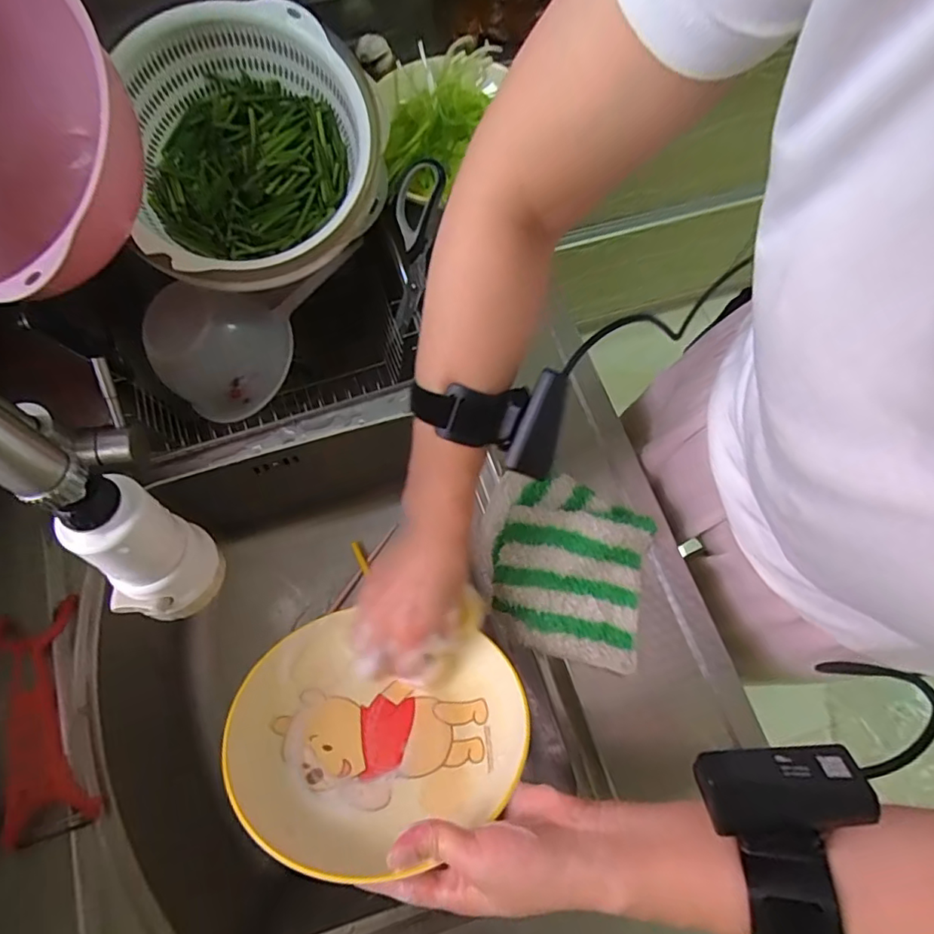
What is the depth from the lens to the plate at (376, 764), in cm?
39.0
